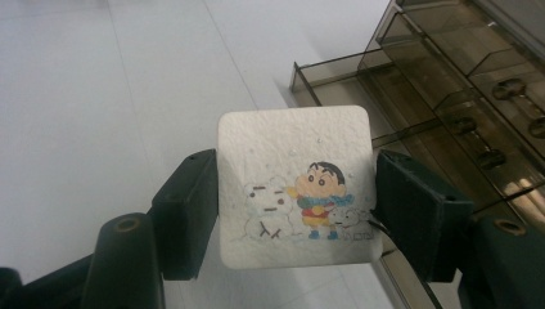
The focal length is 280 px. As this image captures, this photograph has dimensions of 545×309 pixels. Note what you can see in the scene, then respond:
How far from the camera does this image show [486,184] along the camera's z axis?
0.656 ft

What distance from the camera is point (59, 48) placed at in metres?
0.235

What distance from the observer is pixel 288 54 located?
26.5cm

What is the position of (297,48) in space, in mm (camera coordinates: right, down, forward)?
(25, -103, 271)

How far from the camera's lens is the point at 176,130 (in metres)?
0.209

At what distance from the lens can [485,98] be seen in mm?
161

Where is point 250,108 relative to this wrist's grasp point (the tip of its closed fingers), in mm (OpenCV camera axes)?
(-27, -43, 115)

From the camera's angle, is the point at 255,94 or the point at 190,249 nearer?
the point at 190,249

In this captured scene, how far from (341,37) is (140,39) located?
0.637ft

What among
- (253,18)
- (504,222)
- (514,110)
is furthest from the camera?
(253,18)

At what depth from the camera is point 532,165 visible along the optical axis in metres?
0.149

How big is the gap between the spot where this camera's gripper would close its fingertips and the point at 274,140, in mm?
26

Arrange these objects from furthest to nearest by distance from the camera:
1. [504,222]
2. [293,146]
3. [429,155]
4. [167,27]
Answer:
1. [167,27]
2. [429,155]
3. [293,146]
4. [504,222]

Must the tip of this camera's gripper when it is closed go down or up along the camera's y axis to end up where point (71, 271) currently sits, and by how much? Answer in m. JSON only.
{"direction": "down", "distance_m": 0.019}

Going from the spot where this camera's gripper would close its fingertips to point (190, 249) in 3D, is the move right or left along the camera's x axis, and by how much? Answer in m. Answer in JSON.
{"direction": "left", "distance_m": 0.029}

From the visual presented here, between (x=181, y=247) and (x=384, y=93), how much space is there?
0.226 meters

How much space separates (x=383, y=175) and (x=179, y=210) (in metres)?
0.061

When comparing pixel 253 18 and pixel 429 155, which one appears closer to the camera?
pixel 429 155

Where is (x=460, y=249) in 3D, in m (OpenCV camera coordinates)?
(0.045, 0.023, 0.067)

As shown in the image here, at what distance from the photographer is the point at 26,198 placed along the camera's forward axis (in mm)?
173

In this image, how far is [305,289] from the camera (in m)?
0.164

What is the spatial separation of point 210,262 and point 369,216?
0.372 ft

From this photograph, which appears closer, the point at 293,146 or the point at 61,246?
the point at 293,146

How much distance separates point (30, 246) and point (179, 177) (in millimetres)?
148

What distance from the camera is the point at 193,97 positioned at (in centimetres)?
22.7

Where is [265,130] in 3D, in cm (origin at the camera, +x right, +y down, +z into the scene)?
(-0.2, -0.8, 9.1)

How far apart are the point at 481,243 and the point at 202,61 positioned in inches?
9.40
